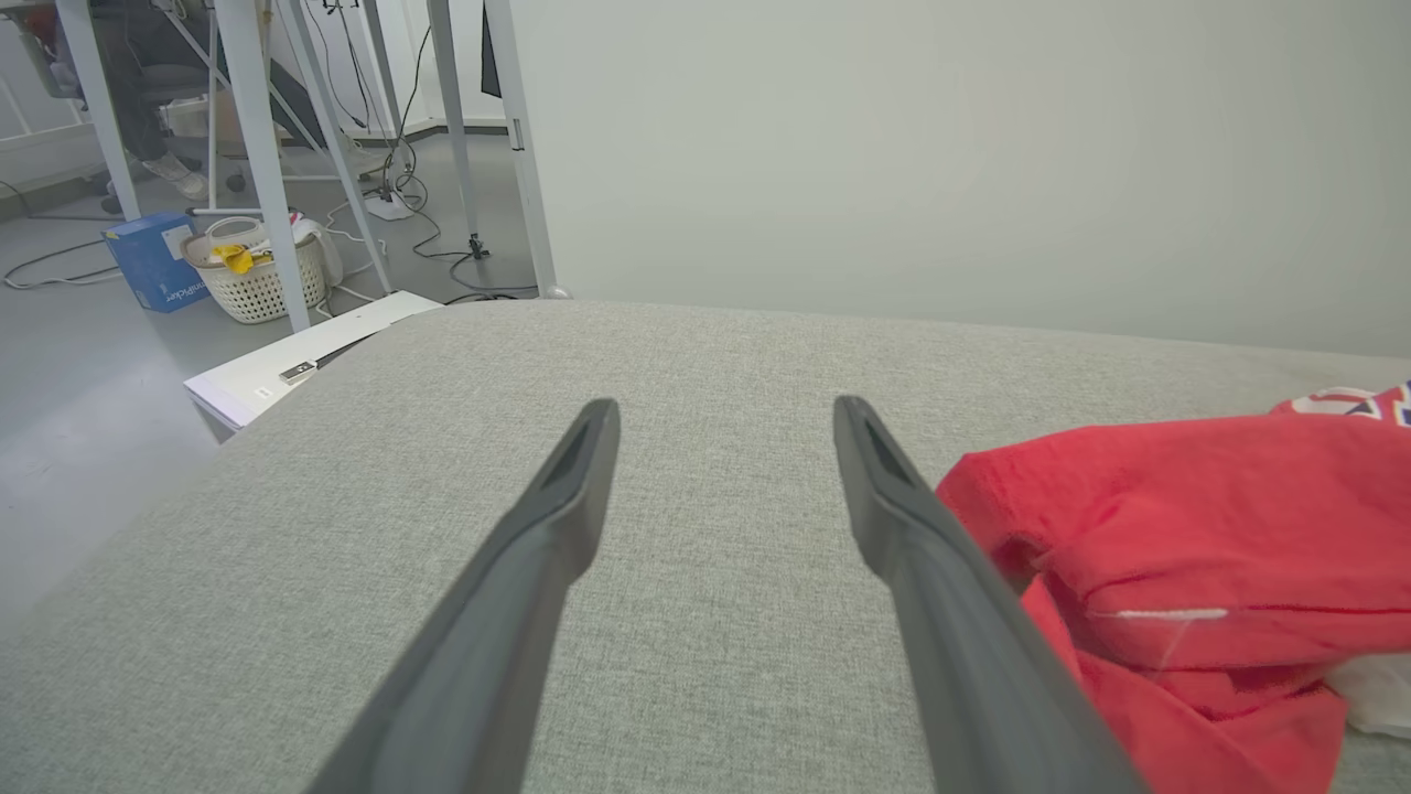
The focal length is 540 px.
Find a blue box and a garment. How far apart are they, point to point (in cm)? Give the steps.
Blue box: pixel (144, 240), depth ≈ 104.3 cm
Garment: pixel (139, 40), depth ≈ 153.3 cm
Gap in the image plane ≈ 96.8 cm
Depth gap = 153.3 - 104.3 = 49.0 cm
Straight-line distance = √(gap in the image plane² + depth gap²) = √(96.8² + 49.0²) = 108.5 cm
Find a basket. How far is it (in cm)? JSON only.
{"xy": [247, 293], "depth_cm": 102.1}
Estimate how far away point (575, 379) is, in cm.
31.4
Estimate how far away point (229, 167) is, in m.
1.732
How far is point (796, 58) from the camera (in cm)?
48.8
